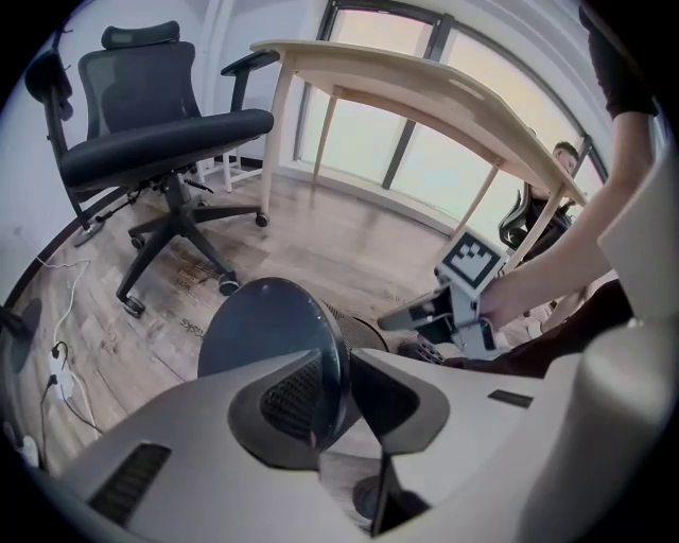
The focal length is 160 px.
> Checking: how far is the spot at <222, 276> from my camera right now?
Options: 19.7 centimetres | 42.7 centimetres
42.7 centimetres
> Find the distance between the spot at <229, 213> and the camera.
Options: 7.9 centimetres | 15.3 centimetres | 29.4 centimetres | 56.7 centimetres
56.7 centimetres
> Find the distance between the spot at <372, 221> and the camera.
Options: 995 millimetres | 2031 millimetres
995 millimetres
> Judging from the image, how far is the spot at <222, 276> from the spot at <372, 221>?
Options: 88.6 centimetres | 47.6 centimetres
88.6 centimetres
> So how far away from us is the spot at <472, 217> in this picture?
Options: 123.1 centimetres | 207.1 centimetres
123.1 centimetres
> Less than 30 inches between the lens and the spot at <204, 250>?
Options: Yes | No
Yes
